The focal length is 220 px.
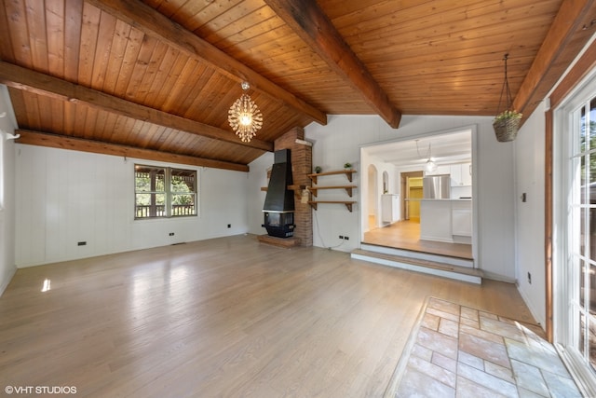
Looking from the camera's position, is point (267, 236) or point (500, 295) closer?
point (500, 295)

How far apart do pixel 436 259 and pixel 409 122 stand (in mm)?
2593

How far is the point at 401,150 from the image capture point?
6.36 m

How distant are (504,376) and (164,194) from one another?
23.0 ft

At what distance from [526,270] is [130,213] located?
7391 mm

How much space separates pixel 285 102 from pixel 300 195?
95.4 inches

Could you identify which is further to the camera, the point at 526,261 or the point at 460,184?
the point at 460,184

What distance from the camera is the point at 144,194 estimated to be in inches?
225

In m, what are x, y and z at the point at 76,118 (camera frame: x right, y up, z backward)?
(-4.13, 1.50, -4.06)

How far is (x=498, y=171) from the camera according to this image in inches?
133

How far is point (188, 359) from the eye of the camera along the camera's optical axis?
1713 mm

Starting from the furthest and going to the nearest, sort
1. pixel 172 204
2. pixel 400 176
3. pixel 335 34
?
pixel 400 176 → pixel 172 204 → pixel 335 34

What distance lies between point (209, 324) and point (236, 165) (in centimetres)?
586

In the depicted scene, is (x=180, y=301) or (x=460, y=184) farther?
(x=460, y=184)

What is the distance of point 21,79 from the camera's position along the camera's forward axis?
2680mm

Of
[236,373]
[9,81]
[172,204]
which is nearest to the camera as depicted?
[236,373]

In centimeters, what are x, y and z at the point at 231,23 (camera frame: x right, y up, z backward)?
(-69, 181, -224)

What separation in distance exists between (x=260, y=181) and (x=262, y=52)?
16.3 feet

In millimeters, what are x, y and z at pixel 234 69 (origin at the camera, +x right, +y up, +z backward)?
(-827, 1678, -2814)

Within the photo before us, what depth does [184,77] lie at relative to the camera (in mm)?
3420

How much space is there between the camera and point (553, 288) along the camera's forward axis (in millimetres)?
1863

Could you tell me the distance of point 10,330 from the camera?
2.06 meters

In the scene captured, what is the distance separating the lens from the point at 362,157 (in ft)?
16.1
